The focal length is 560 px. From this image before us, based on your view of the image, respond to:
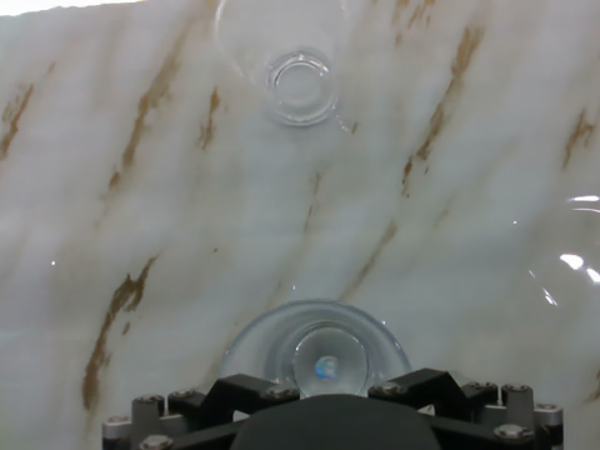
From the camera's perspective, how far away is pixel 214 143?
40.4 cm

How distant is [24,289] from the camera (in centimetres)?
40.8

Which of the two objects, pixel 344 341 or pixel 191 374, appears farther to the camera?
pixel 191 374

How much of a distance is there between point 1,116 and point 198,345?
219 mm

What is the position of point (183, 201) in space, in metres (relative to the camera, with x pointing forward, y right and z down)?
(0.402, -0.081, -0.016)

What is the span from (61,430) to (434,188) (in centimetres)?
30.0

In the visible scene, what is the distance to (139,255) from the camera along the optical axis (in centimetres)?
40.1

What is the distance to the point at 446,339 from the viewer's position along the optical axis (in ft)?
1.214

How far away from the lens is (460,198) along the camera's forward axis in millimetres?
379

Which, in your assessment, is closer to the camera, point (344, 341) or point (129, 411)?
point (344, 341)

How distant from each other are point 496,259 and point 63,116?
0.321 m

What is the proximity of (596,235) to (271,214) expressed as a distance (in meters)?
0.220

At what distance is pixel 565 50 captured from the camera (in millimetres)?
381

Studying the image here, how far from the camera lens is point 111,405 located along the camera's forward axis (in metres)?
0.393

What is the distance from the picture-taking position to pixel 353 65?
0.398m

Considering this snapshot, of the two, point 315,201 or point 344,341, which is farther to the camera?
point 315,201

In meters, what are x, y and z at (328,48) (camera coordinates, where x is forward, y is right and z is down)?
(0.401, 0.020, -0.126)

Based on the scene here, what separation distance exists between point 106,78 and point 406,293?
263 mm

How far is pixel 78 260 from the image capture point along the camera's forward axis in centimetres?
40.6

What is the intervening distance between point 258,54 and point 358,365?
22.7 cm

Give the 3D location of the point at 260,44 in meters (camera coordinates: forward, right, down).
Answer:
(0.408, -0.028, -0.129)
